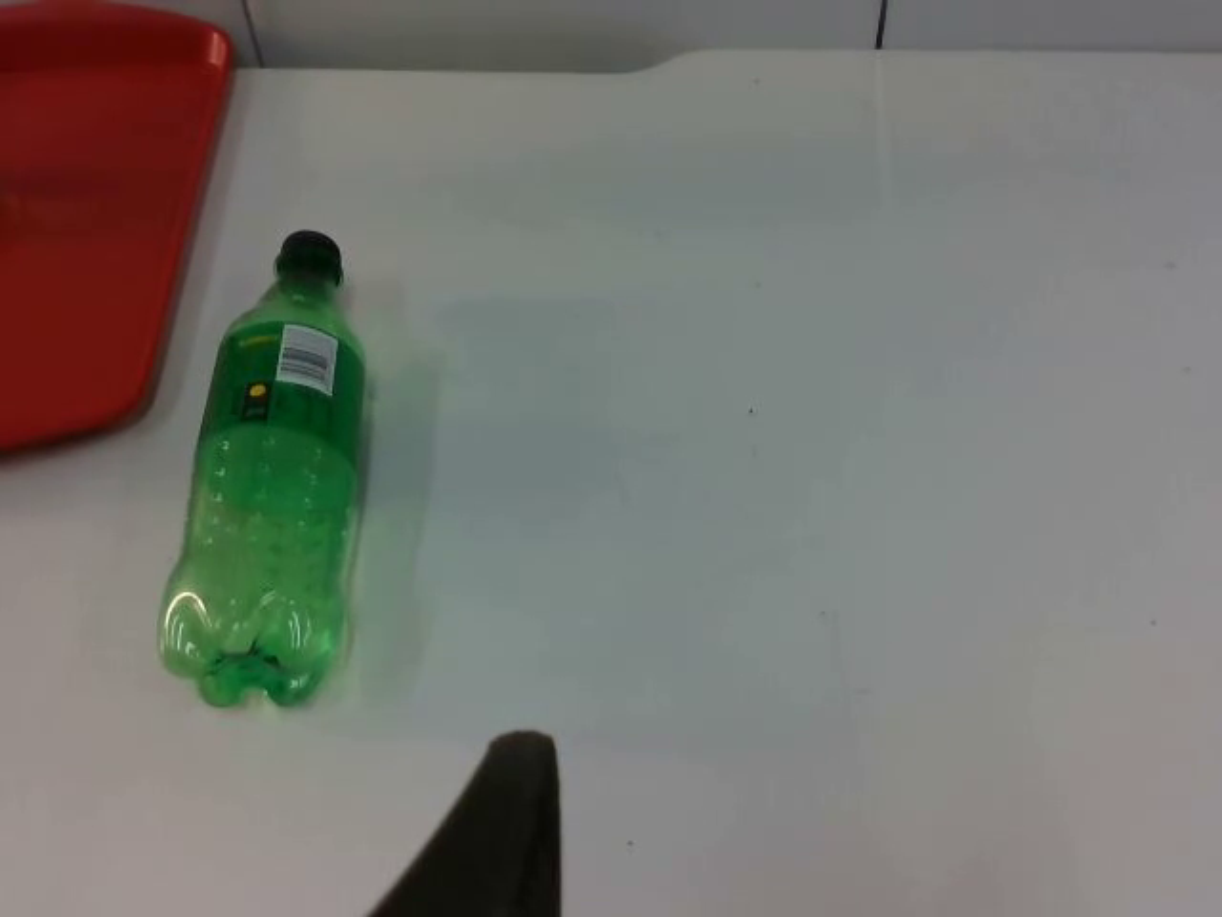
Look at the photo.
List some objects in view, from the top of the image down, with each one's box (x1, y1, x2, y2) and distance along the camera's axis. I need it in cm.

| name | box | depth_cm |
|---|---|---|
| red plastic tray | [0, 2, 231, 449] | 70.8 |
| green plastic bottle | [158, 231, 365, 705] | 42.2 |

